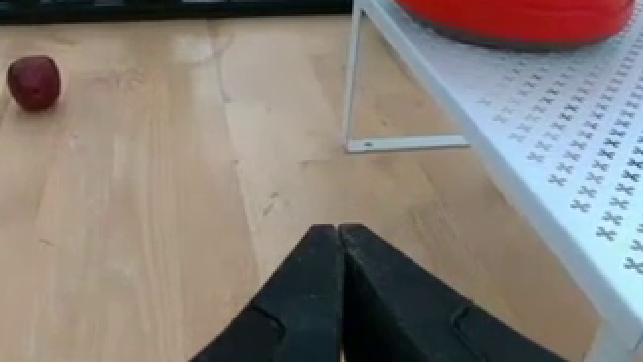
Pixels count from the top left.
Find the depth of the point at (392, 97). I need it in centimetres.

59.6 cm

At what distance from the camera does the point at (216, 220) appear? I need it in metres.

0.431 m

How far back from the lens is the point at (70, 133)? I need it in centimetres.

50.6 cm

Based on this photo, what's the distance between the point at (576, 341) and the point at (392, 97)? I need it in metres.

0.290 m

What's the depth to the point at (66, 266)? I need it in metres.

0.384 m

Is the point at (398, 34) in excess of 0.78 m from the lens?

No

